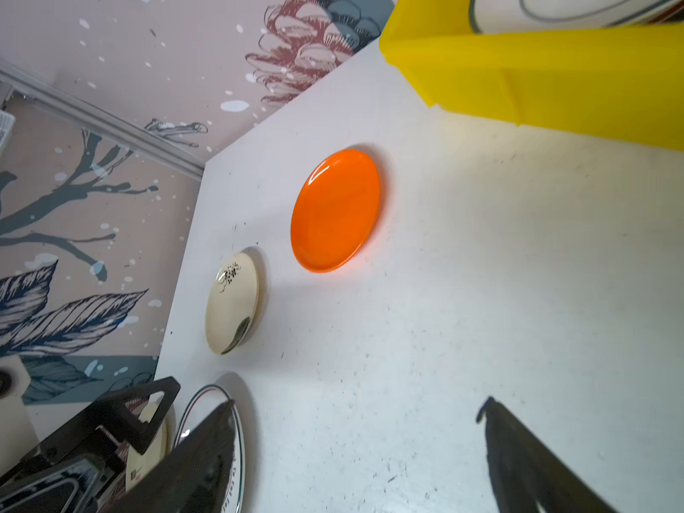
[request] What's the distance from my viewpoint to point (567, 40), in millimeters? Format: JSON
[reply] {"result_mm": 138}
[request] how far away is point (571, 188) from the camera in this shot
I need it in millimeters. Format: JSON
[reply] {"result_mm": 204}
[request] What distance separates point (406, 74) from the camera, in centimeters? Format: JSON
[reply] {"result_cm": 25.5}
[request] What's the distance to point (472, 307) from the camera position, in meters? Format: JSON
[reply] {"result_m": 0.233}
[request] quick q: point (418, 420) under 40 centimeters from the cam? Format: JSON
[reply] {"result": true}
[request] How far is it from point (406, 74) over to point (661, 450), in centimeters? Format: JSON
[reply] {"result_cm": 29.7}
